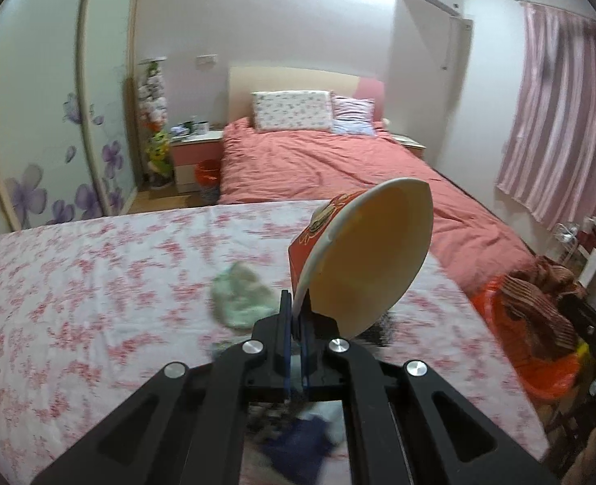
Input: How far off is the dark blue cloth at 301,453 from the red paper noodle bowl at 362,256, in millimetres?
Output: 156 mm.
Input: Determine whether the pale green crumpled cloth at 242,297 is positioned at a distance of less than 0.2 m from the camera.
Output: No.
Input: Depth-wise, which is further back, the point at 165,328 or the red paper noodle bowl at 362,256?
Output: The point at 165,328.
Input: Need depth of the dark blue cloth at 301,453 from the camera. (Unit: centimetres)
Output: 14.1 cm.
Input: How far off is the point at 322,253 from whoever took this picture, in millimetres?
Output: 97 mm.
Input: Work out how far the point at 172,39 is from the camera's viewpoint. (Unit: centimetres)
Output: 135.8 cm.
